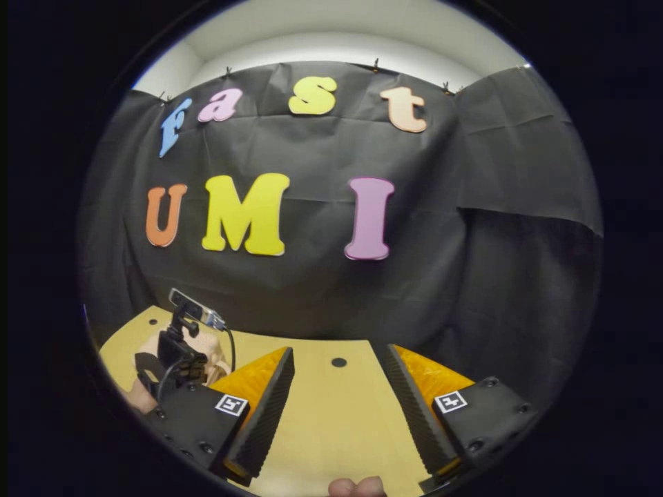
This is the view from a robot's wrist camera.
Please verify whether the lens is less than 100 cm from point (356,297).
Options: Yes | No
Yes
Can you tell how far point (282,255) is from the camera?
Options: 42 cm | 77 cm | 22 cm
77 cm
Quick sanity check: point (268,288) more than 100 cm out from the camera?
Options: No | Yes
No
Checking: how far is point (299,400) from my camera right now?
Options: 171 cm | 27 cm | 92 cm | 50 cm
50 cm
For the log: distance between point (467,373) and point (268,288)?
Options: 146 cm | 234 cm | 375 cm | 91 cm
91 cm
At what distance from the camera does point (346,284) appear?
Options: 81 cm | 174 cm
81 cm
